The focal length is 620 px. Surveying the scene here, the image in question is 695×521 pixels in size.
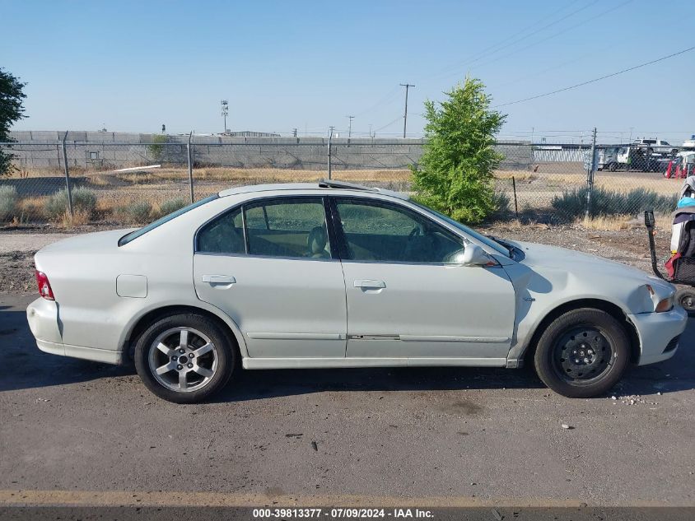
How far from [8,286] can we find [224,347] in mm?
5178

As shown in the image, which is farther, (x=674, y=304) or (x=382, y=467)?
(x=674, y=304)

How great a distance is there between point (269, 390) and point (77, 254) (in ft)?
5.90

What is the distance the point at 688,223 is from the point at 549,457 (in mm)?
4208

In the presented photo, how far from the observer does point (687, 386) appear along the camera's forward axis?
17.1ft

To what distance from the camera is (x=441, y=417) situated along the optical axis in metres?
4.56

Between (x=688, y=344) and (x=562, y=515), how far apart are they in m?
3.73

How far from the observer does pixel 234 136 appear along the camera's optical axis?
53712mm

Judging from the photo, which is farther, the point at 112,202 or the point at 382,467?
the point at 112,202

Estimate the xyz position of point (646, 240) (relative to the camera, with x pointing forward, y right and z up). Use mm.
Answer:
(12332, 5895, 391)

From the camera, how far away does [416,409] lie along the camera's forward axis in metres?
4.69

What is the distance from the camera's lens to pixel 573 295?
4704 millimetres

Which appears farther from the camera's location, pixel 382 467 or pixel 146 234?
pixel 146 234

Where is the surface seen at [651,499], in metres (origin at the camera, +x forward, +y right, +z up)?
(3.53, 1.72, -1.35)

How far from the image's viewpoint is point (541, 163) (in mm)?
51604

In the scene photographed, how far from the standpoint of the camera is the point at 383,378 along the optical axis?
5.33 m

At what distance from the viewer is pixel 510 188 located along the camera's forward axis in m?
27.0

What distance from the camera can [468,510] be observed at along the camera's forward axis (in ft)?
11.2

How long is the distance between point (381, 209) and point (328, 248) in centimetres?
56

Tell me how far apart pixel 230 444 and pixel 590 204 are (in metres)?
13.0

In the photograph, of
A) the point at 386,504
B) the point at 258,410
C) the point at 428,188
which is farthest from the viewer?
the point at 428,188

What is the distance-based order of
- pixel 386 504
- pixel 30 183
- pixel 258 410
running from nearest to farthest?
pixel 386 504 → pixel 258 410 → pixel 30 183

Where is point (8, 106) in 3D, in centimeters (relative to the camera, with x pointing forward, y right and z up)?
(2490, -1352, 614)
